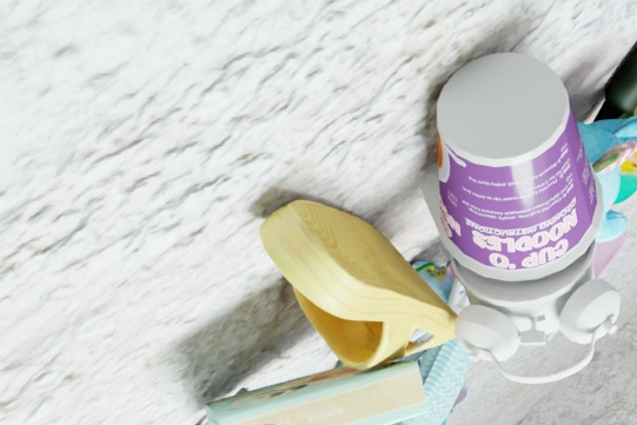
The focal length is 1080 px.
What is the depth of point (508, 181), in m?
0.662
